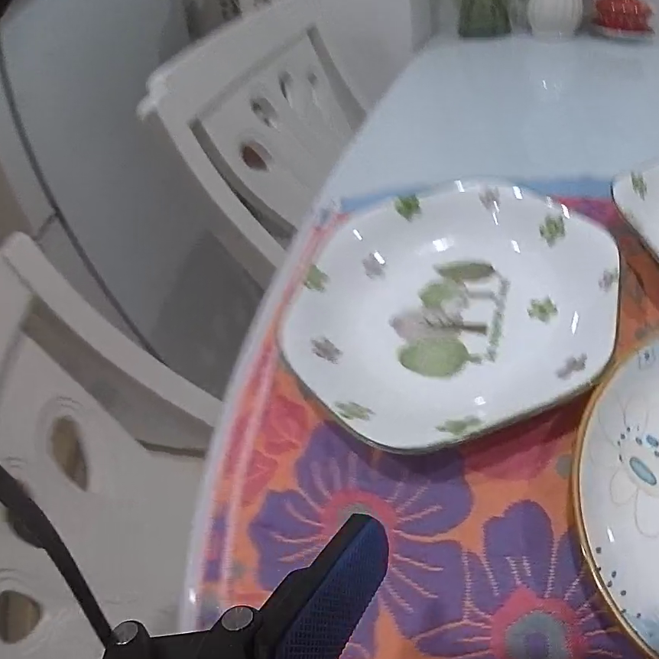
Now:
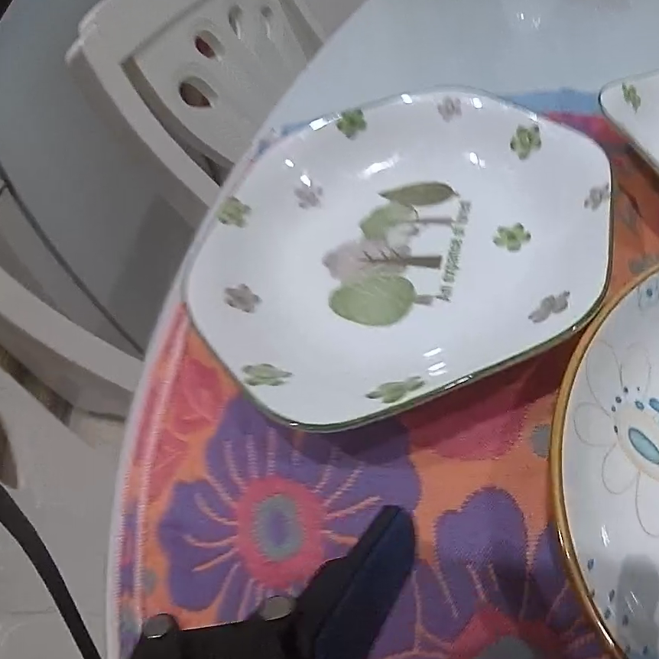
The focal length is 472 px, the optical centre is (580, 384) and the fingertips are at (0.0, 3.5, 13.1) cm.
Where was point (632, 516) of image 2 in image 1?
[632, 521]
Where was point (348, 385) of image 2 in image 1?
[419, 421]
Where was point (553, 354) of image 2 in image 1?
[574, 402]
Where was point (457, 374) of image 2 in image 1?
[502, 416]
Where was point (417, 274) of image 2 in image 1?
[468, 337]
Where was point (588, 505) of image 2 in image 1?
[598, 512]
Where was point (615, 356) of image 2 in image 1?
[621, 404]
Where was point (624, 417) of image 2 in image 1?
[626, 449]
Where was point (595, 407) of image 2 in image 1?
[605, 441]
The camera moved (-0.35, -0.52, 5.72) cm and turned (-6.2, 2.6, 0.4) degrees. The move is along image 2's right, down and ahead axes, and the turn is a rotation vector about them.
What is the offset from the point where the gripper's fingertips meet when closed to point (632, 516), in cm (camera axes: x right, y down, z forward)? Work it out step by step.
Same point in image 1: (632, 521)
Lens distortion: small
Corrected for the turn = (632, 521) rotated by (6.2, -2.6, -0.4) degrees = (610, 466)
Disparity in y = 466 - 516 = -50 px
Pixels from centre = 466 - 384 = 82 px
Depth = (focal length * move down - pixels from centre * move ahead) / disparity = (472 * (-0.52) - 82 * 5.72) / (-50) = (-245.44 - 469.04) / (-50) = -714.48 / (-50) = 14.3 cm
Right of the camera = (x - centre x) * depth / focal length = (632 - 580) * 14.3 / 472 = 1.6 cm
Down from the camera = (y - centre y) * depth / focal length = (516 - 384) * 14.3 / 472 = 4.0 cm
Offset = (right, down, depth) - fingertips = (1.6, 4.0, 14.3) - (0.0, 3.5, 13.1) = (1.6, 0.5, 1.2) cm
If I closed now, would that point be between the fingertips? maybe
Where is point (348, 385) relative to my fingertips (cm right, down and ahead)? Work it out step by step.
Same point in image 1: (419, 421)
Lens distortion: too large to triangulate
Depth by eye ~ 14.8 cm
Right of the camera ~ -8.0 cm
Down from the camera ~ 0.0 cm
Offset = (right, down, depth) - fingertips = (-8.0, 0.0, 14.8) - (0.0, 3.5, 13.1) = (-8.0, -3.5, 1.7) cm
If I closed now, would that point be between the fingertips? no
